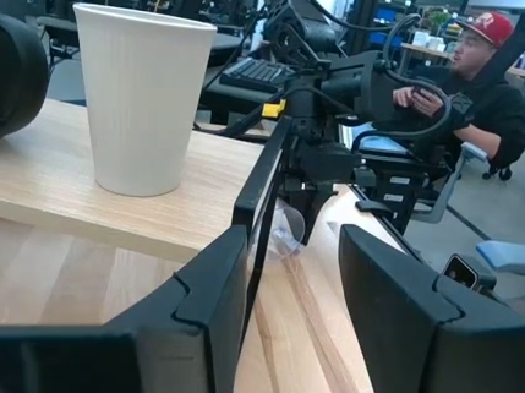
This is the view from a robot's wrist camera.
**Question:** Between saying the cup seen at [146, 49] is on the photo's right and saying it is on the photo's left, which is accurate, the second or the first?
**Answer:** the second

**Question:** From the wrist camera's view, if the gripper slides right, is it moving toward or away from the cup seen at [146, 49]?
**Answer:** away from

